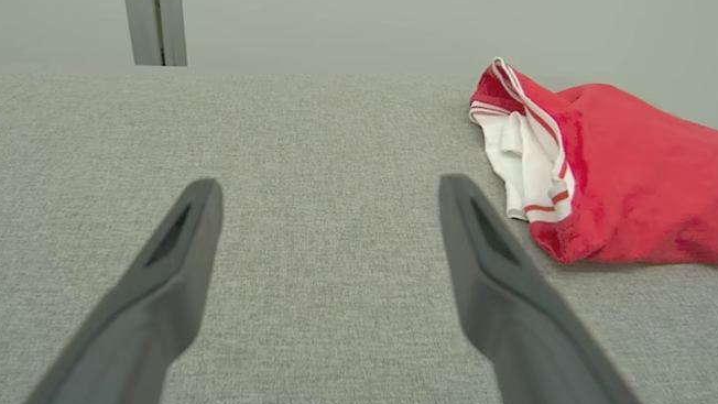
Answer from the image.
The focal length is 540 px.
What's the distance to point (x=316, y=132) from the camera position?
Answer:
Roughly 0.367 meters.
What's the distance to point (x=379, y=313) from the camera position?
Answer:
Roughly 0.251 meters.
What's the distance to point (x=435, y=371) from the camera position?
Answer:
Roughly 0.233 meters.
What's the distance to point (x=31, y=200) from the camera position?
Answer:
Roughly 0.276 meters.
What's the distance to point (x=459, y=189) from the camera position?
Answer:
Roughly 0.102 meters.
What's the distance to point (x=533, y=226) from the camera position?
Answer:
Roughly 0.298 meters.
